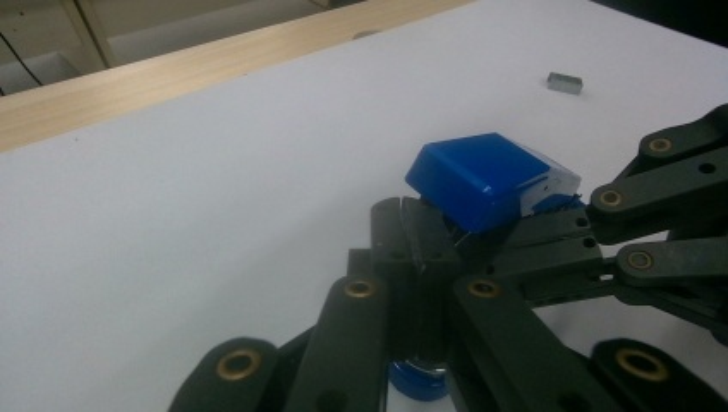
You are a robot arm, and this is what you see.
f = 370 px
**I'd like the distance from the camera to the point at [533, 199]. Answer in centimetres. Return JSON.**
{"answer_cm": 9.8}

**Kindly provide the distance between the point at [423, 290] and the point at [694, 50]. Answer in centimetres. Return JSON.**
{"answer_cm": 43.9}

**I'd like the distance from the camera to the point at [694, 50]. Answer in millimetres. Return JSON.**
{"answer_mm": 351}

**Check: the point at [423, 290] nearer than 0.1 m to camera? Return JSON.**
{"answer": true}

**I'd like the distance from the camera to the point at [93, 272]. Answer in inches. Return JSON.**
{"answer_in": 6.2}

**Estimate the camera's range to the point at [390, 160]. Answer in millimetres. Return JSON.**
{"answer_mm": 219}

